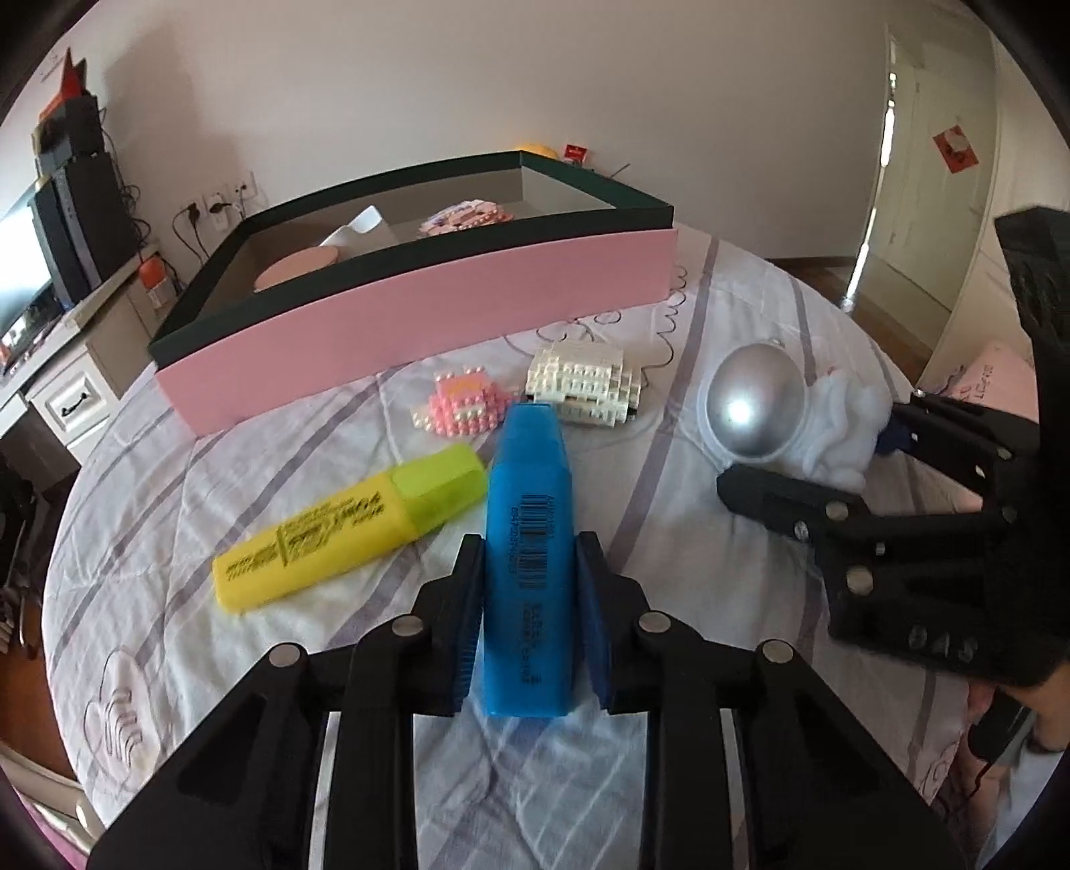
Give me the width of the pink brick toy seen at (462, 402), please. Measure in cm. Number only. 2
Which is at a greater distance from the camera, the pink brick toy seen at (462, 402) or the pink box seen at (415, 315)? pink box
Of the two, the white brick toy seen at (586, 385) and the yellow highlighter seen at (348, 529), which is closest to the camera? yellow highlighter
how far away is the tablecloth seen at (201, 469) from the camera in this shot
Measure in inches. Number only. 6
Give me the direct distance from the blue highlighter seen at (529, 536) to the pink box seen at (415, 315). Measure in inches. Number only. 5
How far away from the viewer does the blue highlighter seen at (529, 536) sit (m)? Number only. 0.11
